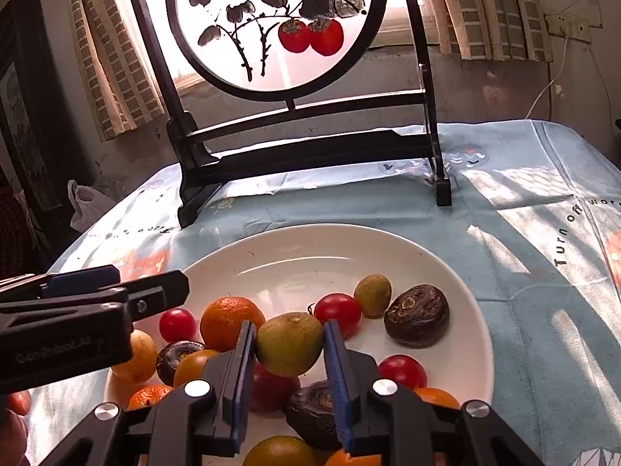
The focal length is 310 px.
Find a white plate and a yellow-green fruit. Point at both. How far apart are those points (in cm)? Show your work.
White plate: at (283, 269), depth ≈ 27.1 cm
Yellow-green fruit: at (289, 339), depth ≈ 11.1 cm
Difference in the image plane ≈ 1.8 cm
Depth difference = 27.1 - 11.1 = 16.0 cm
Total distance = √(difference in the image plane² + depth difference²) = √(1.8² + 16.0²) = 16.1 cm
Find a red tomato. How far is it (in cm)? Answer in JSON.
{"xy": [403, 369], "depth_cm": 14.8}
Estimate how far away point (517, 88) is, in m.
0.68
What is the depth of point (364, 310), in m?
0.21
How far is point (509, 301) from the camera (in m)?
0.18
